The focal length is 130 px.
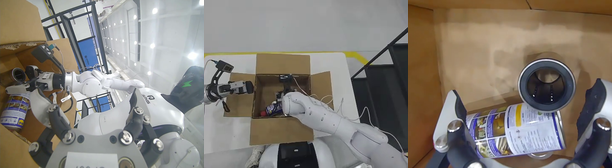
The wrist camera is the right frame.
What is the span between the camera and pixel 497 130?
15.7 cm

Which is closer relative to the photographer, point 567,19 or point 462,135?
point 462,135

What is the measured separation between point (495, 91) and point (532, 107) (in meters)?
0.10

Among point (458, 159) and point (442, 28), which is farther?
point (442, 28)

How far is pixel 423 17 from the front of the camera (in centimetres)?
19.3

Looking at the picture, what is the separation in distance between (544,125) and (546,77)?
0.07 m

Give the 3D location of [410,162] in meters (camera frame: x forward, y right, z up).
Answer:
(0.194, -0.139, -0.109)

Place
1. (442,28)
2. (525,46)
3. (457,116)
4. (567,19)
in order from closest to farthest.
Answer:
(457,116), (567,19), (525,46), (442,28)

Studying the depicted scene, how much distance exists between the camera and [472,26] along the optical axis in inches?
7.41

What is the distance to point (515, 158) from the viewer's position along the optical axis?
210 millimetres

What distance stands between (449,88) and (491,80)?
0.08m

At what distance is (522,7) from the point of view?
0.507 feet

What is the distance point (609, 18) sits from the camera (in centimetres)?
13.7

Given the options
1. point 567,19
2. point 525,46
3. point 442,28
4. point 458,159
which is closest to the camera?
point 458,159

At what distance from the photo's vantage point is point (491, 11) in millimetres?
174

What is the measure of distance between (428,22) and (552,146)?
0.23 m

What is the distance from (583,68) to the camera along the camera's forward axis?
162mm

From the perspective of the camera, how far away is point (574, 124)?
190 millimetres

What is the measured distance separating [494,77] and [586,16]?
0.15m

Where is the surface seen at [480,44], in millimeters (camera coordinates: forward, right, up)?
(193, -44, 55)

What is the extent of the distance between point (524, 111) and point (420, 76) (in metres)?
0.16

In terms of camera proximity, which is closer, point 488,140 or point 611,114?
point 611,114

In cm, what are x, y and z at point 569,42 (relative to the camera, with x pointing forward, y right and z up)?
(15.8, 7.4, 5.3)
